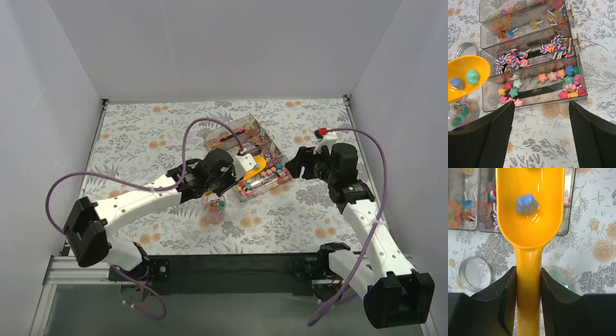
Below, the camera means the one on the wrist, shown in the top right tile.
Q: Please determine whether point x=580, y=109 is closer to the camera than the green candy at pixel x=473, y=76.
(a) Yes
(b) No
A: a
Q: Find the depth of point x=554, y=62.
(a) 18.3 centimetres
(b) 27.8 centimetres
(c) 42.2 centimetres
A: b
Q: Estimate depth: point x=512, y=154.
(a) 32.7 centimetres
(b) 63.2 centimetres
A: a
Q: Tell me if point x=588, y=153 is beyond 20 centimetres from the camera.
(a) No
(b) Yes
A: a
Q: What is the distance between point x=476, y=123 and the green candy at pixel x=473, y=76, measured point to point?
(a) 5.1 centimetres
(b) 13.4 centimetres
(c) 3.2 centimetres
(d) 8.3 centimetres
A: b
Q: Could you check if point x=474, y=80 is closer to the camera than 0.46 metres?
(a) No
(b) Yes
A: b
